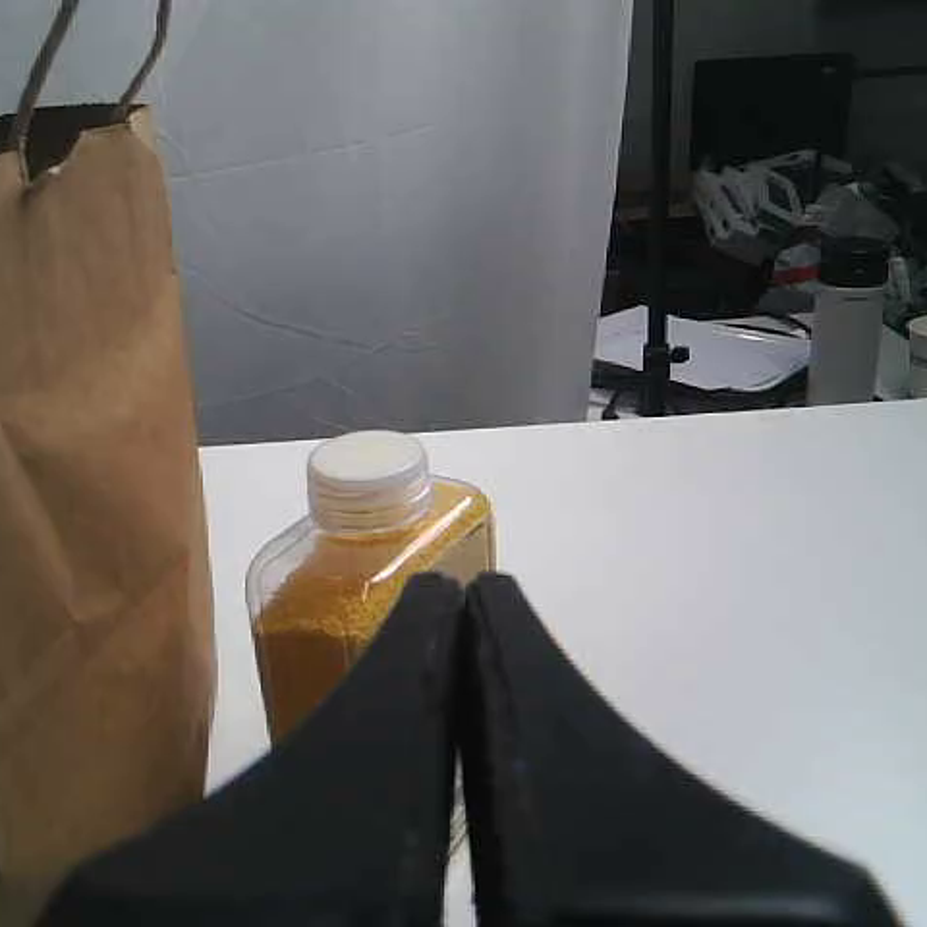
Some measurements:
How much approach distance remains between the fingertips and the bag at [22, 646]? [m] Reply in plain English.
The axial distance from the jaws to the bag at [22, 646] is 0.112 m.
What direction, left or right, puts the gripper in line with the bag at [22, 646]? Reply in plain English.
In this image, the bag at [22, 646] sits on the gripper's left.
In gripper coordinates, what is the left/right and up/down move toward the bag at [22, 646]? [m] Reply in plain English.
In the gripper's own frame, pointing the fingers straight at the bag at [22, 646] calls for a shift of 0.110 m to the left and 0.066 m down.
